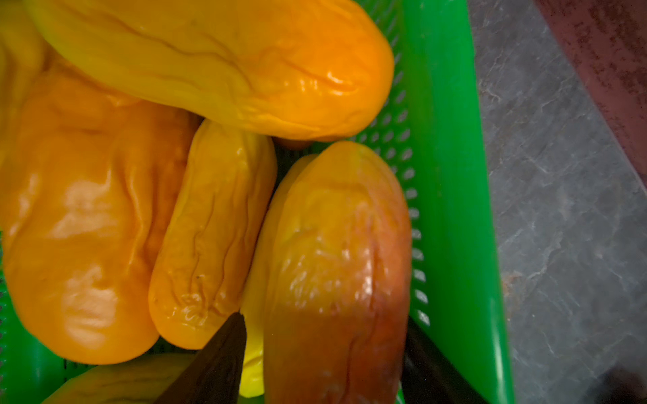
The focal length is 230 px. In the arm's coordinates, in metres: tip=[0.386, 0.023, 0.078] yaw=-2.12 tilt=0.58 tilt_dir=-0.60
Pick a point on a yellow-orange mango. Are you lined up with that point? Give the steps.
Yellow-orange mango: pixel (279, 68)
Where the gripper would land: (320, 327)
Gap right in the image ≈ -0.014 m
Gap up in the image ≈ 0.085 m
Image right, in the arm's axes = (cos(yaw), sin(yaw)) = (cos(-2.12), sin(-2.12)) = (-0.522, -0.853)
Image up, in the arm's axes = (-sin(yaw), cos(yaw)) = (0.853, -0.522)
Move = gap right × image right + gap up × image up = -0.014 × (-0.522, -0.853) + 0.085 × (0.853, -0.522) = (0.080, -0.032) m
Target = tip + move = (0.386, 0.023) + (0.080, -0.032) = (0.466, -0.009) m
Distance to move = √(0.080² + (-0.032)²) = 0.086 m
Lined up (within 0.02 m)? 0.086 ≥ 0.02, so no
